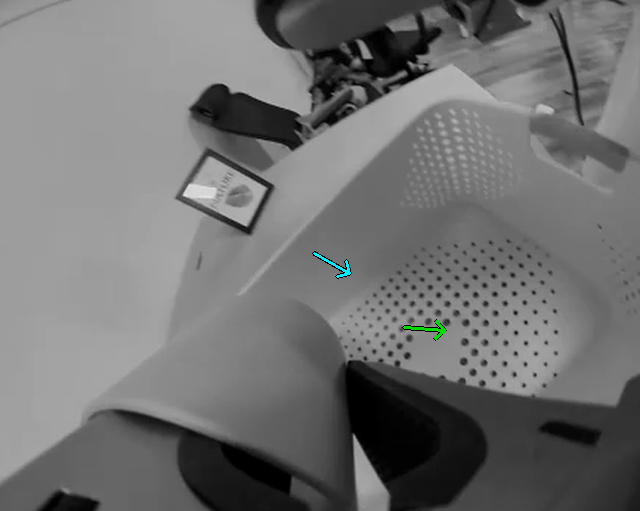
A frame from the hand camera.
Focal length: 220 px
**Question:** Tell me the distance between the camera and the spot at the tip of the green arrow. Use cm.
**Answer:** roughly 19.9 cm

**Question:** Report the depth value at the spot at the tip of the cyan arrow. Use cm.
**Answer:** roughly 23.8 cm

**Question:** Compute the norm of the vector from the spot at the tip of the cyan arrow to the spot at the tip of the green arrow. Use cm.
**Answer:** roughly 11.3 cm

